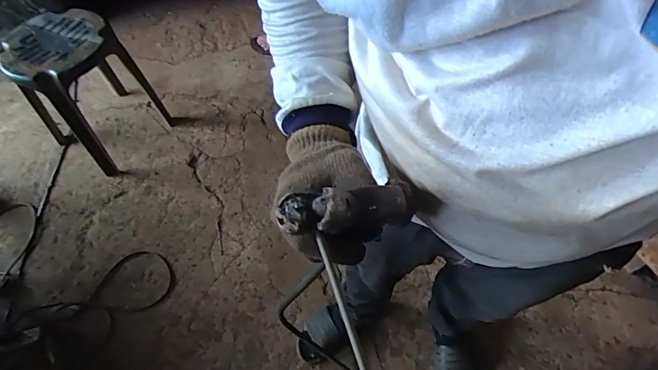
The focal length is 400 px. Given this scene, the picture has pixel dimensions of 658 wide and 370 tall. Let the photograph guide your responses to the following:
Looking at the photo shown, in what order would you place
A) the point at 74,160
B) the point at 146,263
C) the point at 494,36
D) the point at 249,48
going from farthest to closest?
the point at 249,48 → the point at 74,160 → the point at 146,263 → the point at 494,36

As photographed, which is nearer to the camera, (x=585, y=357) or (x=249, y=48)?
(x=585, y=357)

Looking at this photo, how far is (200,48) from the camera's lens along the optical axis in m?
1.779

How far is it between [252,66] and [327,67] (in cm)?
141.0

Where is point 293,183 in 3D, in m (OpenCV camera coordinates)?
(-0.030, -0.001, 0.341)

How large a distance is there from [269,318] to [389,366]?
35.7 centimetres

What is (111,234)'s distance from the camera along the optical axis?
4.270ft

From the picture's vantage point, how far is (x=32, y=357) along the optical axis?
1057mm

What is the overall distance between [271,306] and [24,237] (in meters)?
0.820

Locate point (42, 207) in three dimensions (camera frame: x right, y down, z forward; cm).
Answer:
(-95.9, 7.5, 131.6)

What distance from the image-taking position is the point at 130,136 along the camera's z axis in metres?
1.500

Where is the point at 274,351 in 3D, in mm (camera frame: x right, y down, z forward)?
(-153, 462, 1116)

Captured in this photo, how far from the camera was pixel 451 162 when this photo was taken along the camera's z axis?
27.0 centimetres

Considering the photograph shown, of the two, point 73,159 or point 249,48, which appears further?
point 249,48

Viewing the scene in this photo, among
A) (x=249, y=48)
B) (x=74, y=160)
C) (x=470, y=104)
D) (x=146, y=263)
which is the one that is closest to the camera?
(x=470, y=104)

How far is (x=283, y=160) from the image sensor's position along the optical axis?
4.858 feet

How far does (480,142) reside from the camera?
0.860 feet

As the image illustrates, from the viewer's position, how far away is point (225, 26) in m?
1.850

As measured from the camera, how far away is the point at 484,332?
1128 mm

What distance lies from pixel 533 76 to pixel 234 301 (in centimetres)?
110.4

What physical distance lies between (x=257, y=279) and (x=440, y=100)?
104.9 cm

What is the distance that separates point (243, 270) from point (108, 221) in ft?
1.649
